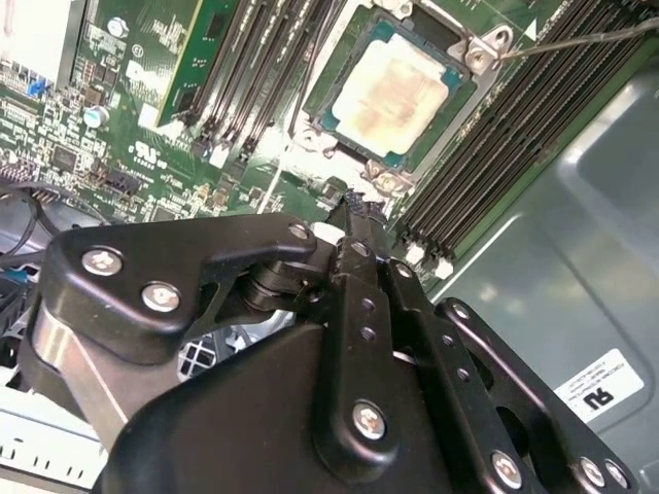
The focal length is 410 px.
which of the point at (609, 40) and the point at (176, 316) does the camera see from farther away
A: the point at (609, 40)
B: the point at (176, 316)
A: the point at (609, 40)
What is the distance between the camera and the point at (532, 143)?
A: 8.0 inches
B: 3.9 inches
A: 8.0 inches
Find the distance between the point at (580, 325) and the camera.
A: 4.4 inches
B: 6.1 inches
B: 6.1 inches
Camera distance of the point at (250, 265)?
A: 7.3 inches
B: 4.3 inches
B: 4.3 inches
Give me the depth of the point at (271, 144).
A: 3.8 inches
B: 8.2 inches
C: 17.3 inches
D: 1.8 inches
B: 8.2 inches
depth of the point at (311, 115)
A: 14.9 inches
B: 7.7 inches
B: 7.7 inches
how far away is the point at (532, 143) from the point at (271, 144)
A: 2.7 inches
B: 9.8 inches
C: 18.8 inches
D: 5.2 inches
D: 5.2 inches
